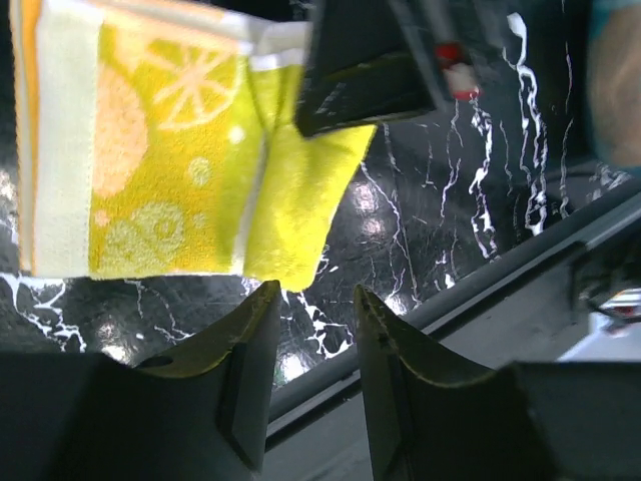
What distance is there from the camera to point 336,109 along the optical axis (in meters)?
0.175

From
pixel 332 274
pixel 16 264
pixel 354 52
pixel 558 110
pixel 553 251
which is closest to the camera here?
pixel 354 52

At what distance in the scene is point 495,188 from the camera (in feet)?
1.001

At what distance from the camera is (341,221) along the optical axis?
24.9 cm

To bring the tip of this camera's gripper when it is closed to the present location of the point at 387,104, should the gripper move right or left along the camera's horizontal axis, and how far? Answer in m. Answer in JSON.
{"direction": "right", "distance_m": 0.029}

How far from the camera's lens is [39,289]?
183 mm

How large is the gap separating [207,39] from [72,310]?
0.145 m

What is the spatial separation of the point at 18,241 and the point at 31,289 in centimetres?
2.4

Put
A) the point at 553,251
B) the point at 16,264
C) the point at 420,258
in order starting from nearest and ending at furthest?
the point at 16,264, the point at 420,258, the point at 553,251

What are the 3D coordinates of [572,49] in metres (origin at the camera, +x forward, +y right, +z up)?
(0.302, 0.196, 0.152)

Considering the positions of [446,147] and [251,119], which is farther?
[446,147]

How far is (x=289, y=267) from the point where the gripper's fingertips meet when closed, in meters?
0.061

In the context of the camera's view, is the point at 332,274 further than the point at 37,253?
Yes

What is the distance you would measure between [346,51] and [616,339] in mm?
511

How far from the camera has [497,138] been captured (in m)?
0.291

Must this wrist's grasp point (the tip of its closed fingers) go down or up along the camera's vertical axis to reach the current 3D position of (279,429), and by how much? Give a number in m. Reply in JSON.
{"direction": "down", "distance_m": 0.112}

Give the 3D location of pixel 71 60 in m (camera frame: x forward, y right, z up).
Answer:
(0.153, -0.099, 0.073)

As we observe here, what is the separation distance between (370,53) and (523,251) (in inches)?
10.36

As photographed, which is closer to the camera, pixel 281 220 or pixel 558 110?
pixel 281 220

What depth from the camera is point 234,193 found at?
201 millimetres

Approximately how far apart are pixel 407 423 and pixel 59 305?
0.615ft

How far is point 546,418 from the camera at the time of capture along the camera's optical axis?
1.29 inches

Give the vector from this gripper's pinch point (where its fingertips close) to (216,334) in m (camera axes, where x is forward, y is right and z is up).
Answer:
(-0.056, -0.023, -0.002)

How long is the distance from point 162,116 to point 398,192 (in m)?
0.153

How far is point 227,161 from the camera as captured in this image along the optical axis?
0.638 feet

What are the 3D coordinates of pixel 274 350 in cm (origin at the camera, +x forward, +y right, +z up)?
(13.9, -1.7, -3.8)

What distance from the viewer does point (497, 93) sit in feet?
0.918
